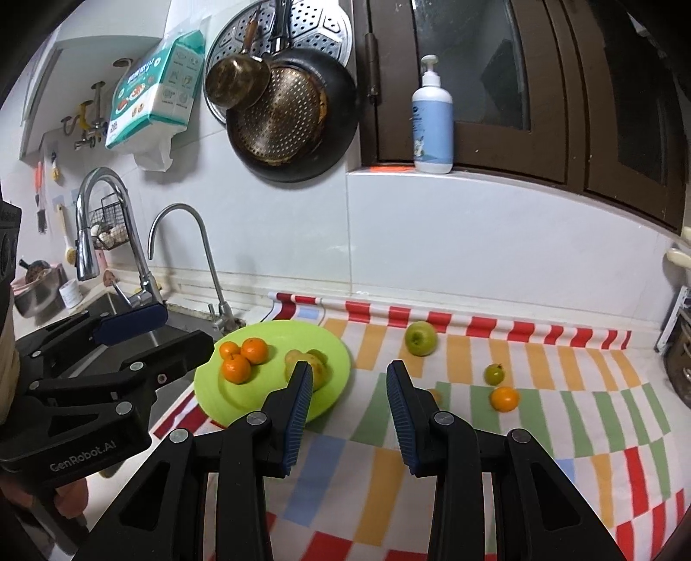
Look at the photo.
hey which is further back, the point at (201, 293) or the point at (451, 239)
Tell me briefly. Answer: My answer is the point at (201, 293).
How far is the point at (325, 505) from where the picture was taken in cm? A rough figure will do. Tell me briefly. Answer: The camera is 19 cm from the point at (325, 505).
camera to the point at (290, 496) distance pls
Give it in cm. A rough figure will do. Tell me briefly. Answer: I'd say 20 cm.
From this vantage point, how far off is the point at (402, 335) in cm? A rough figure will do. Tell me briefly. Answer: That's 42 cm.
